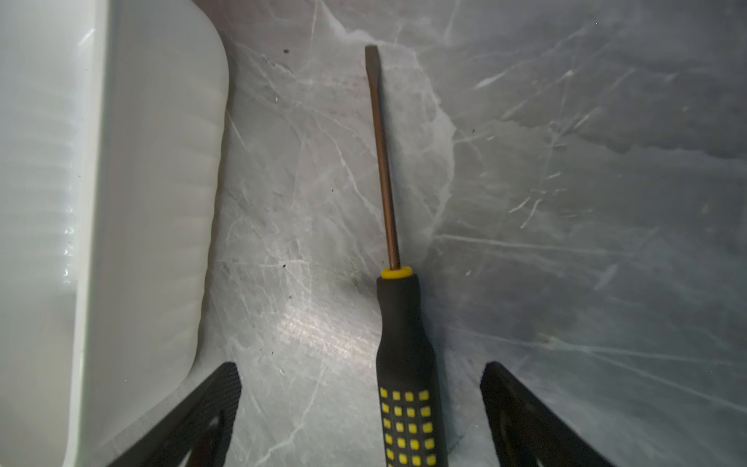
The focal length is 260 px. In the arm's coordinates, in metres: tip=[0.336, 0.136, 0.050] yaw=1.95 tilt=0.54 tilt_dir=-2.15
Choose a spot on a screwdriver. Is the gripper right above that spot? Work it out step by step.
Screwdriver: at (404, 364)
Spot straight below the gripper: (377, 355)
Error right in the picture ≈ 0.011 m
Error up in the picture ≈ -0.001 m
Picture right, in the arm's axes = (cos(yaw), sin(yaw)) = (cos(1.95), sin(1.95)) = (-0.370, 0.929)
Picture up, in the arm's axes = (-sin(yaw), cos(yaw)) = (-0.929, -0.370)
Move = error right × picture right + error up × picture up = 0.011 × (-0.370, 0.929) + (-0.001) × (-0.929, -0.370) = (-0.003, 0.011) m
Target = tip + move = (0.336, 0.136) + (-0.003, 0.011) = (0.333, 0.147) m
Distance to move = √((-0.003)² + 0.011²) = 0.011 m
Lined up (within 0.02 m)? 0.011 < 0.02, so yes
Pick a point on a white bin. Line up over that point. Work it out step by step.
White bin: at (154, 182)
Spot straight below the gripper: (377, 355)
Error right in the picture ≈ -0.091 m
Error up in the picture ≈ 0.068 m
Picture right, in the arm's axes = (cos(yaw), sin(yaw)) = (cos(1.95), sin(1.95)) = (-0.370, 0.929)
Picture up, in the arm's axes = (-sin(yaw), cos(yaw)) = (-0.929, -0.370)
Move = error right × picture right + error up × picture up = -0.091 × (-0.370, 0.929) + 0.068 × (-0.929, -0.370) = (-0.030, -0.110) m
Target = tip + move = (0.336, 0.136) + (-0.030, -0.110) = (0.306, 0.026) m
Distance to move = √((-0.030)² + (-0.110)²) = 0.114 m
Lined up already (within 0.02 m)? 0.114 ≥ 0.02, so no
